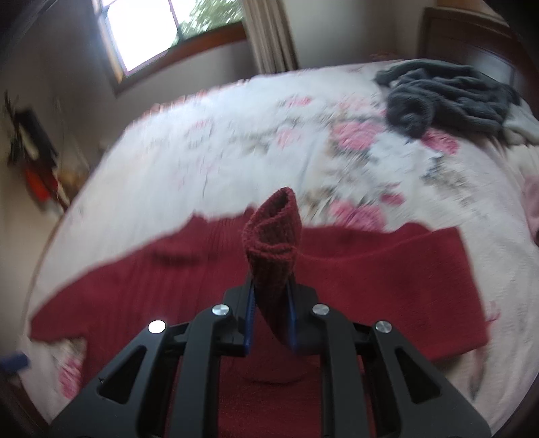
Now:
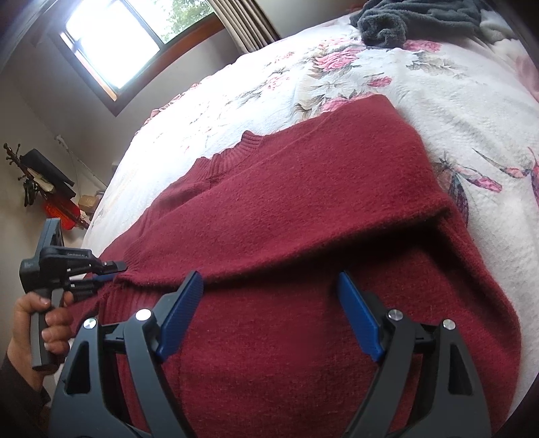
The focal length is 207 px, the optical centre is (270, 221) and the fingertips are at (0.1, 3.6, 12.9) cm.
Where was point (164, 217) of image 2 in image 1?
[158, 277]
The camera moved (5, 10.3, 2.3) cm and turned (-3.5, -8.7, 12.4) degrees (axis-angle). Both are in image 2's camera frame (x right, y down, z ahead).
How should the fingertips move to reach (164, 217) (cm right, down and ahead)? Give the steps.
Same point in image 1: (158, 277)
Lens distortion: too large to triangulate
Estimated depth ~ 27.2 cm
Right of the camera ~ -15.3 cm
Down from the camera ~ -0.5 cm
From the fingertips = (right, down, depth) - fingertips = (-15.3, -0.5, 27.2) - (0.1, 3.6, 12.9) = (-15.4, -4.1, 14.3) cm
Between the fingers? no
